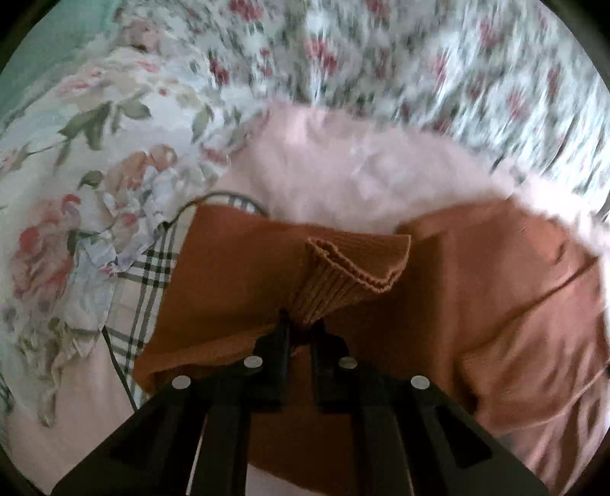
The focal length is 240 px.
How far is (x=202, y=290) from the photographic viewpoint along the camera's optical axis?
0.137m

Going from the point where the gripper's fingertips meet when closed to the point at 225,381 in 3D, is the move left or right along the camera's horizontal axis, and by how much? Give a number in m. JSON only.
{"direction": "left", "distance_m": 0.024}

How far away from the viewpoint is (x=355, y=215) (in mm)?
184

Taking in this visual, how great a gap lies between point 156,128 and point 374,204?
0.212 meters

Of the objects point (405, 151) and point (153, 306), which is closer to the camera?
point (153, 306)

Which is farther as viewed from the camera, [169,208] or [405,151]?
[405,151]

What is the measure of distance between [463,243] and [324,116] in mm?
204

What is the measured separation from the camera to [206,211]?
6.15 inches

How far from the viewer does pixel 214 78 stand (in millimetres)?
228

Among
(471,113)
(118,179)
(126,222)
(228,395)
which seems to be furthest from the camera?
(471,113)

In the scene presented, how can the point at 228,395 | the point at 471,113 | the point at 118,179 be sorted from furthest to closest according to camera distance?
the point at 471,113, the point at 118,179, the point at 228,395

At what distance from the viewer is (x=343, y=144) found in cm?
22.1

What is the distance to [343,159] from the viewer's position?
0.690 ft

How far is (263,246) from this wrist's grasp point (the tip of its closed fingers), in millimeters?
46

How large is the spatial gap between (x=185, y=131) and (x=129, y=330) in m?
0.192

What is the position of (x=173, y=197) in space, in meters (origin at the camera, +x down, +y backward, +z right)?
(-0.054, -0.193, -0.118)

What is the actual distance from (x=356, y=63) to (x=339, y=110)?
0.070 metres

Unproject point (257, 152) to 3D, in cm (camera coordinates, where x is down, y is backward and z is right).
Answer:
(-9.5, -19.8, -3.9)

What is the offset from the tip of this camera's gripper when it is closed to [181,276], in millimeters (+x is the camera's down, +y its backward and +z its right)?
(-21, -12, -79)

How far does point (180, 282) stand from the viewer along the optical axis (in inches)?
5.56

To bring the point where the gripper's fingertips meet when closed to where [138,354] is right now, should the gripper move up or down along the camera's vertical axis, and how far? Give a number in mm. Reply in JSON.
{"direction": "down", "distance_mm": 44}

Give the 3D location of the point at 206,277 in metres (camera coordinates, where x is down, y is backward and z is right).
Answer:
(0.014, -0.139, -0.059)

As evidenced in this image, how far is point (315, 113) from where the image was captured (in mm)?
242

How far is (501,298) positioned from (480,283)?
3.1cm

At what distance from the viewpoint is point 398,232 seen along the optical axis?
0.182m

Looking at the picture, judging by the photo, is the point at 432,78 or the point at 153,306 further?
the point at 432,78

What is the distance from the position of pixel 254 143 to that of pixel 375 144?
5.06 inches
